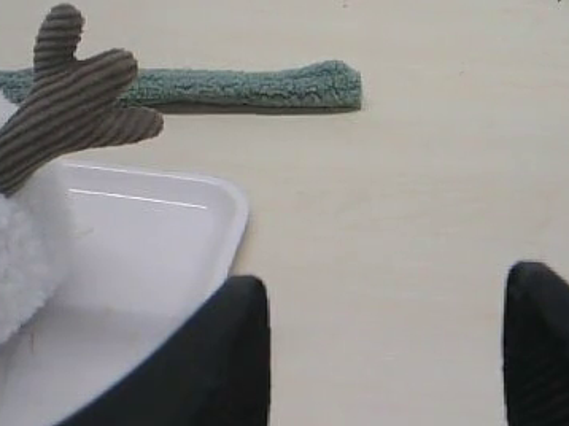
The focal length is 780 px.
If I'm looking through this camera, how far away is the point at <401, 218>? Round it. Spell it out.
=> Forty-four centimetres
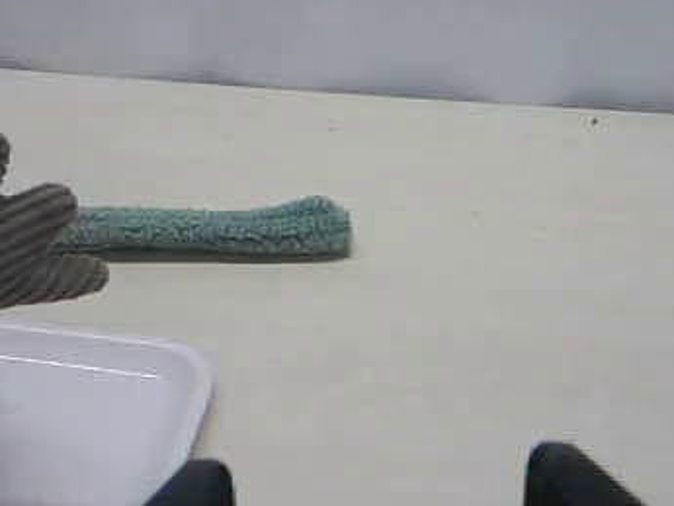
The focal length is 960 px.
If I'm looking through this camera, how far away is the white tray at <108, 395>? Round it. Spell it out.
=> Forty-two centimetres
